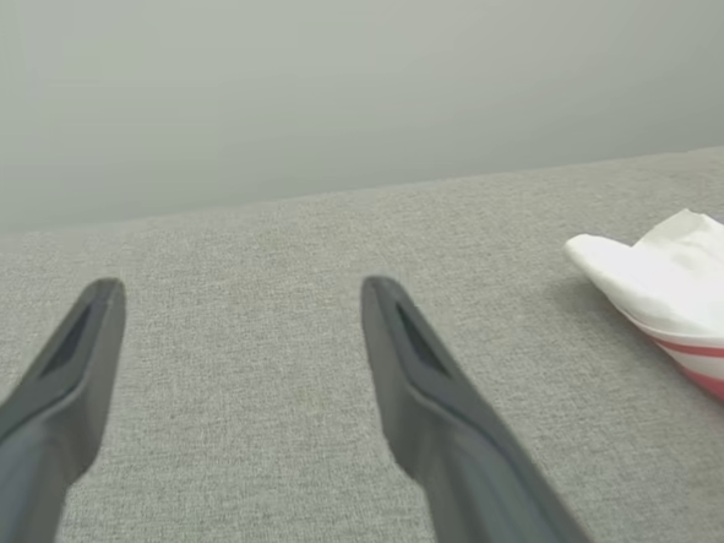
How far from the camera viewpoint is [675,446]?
252 millimetres

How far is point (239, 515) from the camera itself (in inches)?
8.52

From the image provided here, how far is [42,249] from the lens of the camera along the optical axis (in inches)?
15.05

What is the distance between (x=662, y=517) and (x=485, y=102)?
540mm

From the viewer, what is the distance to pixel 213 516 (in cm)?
21.4

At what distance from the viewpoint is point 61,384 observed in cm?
7.3

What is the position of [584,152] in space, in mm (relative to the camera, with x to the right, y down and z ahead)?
(249, -137, 755)

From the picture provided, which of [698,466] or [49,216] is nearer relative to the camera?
[698,466]

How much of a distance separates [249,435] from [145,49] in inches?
18.85

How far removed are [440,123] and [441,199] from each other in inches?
11.30

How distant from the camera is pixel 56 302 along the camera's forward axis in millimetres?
319

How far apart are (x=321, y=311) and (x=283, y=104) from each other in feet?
1.29

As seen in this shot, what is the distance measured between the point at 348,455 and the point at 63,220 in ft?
1.84

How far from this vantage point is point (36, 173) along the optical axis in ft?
2.04

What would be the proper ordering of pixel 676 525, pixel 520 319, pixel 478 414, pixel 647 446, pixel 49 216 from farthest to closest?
pixel 49 216, pixel 520 319, pixel 647 446, pixel 676 525, pixel 478 414

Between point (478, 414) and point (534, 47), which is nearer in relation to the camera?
point (478, 414)

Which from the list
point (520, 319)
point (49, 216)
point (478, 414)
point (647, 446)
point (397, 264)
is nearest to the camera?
point (478, 414)

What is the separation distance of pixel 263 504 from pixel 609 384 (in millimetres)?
152

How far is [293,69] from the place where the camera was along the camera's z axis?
24.61 inches

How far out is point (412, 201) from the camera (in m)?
0.43

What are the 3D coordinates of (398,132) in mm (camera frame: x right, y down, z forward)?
(39, -156, 693)

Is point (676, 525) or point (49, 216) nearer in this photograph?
point (676, 525)

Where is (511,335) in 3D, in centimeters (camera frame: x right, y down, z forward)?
(6.7, 2.9, 30.1)
